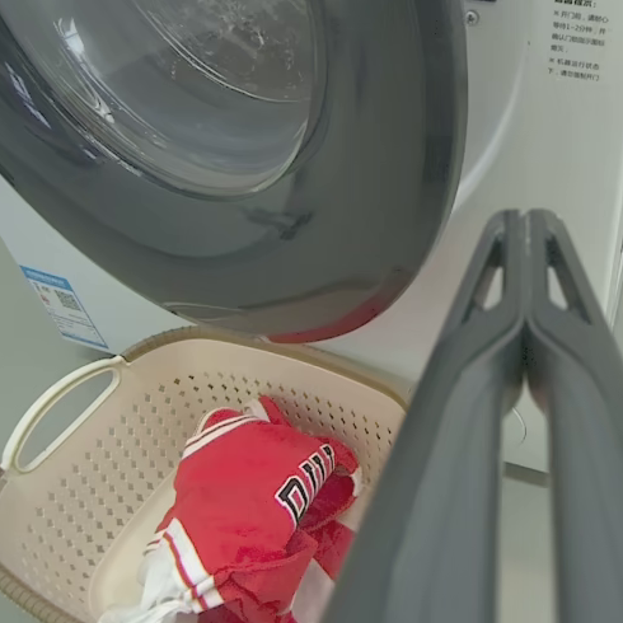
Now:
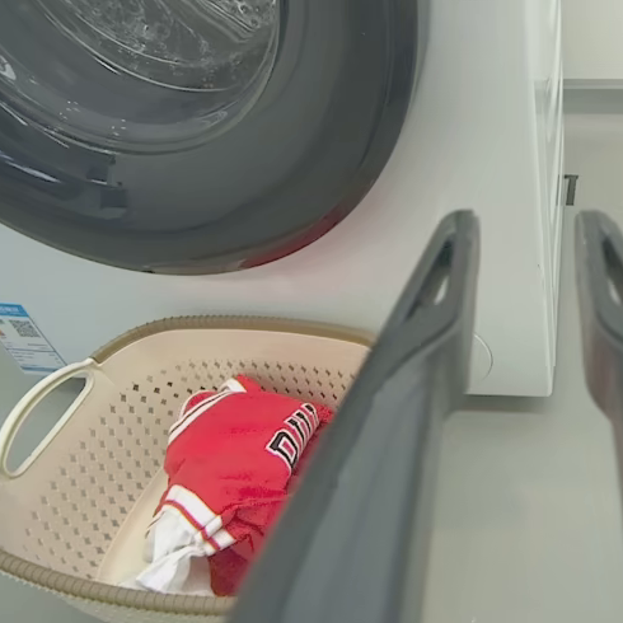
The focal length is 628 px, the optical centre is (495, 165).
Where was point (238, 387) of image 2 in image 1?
[260, 411]
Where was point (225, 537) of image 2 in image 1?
[216, 597]
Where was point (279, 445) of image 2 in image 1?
[288, 495]
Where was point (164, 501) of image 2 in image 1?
[163, 530]
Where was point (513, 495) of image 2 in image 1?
[523, 582]
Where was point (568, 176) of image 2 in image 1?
out of view
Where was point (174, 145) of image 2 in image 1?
[231, 164]
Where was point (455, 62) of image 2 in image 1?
[540, 138]
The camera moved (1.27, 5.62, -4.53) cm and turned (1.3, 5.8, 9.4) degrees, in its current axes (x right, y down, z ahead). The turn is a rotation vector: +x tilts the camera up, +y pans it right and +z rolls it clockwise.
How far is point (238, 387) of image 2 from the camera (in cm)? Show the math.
Match in image 1: (260, 411)
Lens distortion: small
Corrected for the turn = (260, 411) rotated by (-1.3, -5.8, -9.4) degrees = (230, 481)
Disparity in y = 481 - 387 = 94 px
Pixels from centre = 481 - 165 = 316 px
Depth = (focal length × move down - pixels from centre × move ahead) / disparity = (628 × 5.62 - 316 × (-4.53)) / 94 = (3529.36 - (-1431.48)) / 94 = 4960.84 / 94 = 52.8 cm
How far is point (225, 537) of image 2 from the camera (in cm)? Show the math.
Match in image 1: (216, 597)
Lens distortion: too large to triangulate
Depth ≈ 37.7 cm
